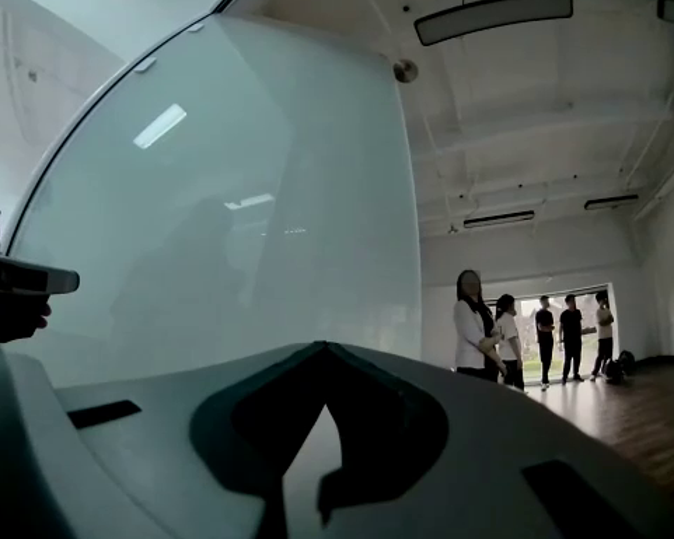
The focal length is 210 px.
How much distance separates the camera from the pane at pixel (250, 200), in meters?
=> ~0.376 meters
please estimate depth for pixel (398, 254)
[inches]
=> ~19.5 inches
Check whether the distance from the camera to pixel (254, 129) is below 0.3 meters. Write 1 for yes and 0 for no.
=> 0
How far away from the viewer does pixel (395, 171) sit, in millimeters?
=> ~541 millimeters
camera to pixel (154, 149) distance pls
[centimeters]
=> ~29.6 centimeters
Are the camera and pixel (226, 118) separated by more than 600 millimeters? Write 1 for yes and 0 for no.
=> 0
